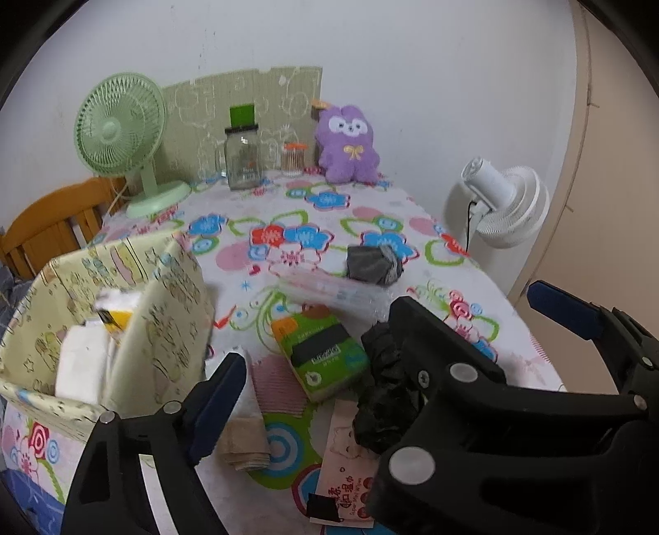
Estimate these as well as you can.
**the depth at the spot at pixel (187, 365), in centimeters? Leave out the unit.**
15.2

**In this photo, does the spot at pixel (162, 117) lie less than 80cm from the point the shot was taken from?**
yes

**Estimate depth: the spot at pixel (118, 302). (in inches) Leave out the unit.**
5.2

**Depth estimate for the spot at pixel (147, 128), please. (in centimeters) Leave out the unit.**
29.6

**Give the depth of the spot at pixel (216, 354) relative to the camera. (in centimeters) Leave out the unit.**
20.3

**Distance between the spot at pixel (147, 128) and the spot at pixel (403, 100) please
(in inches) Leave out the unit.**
24.4

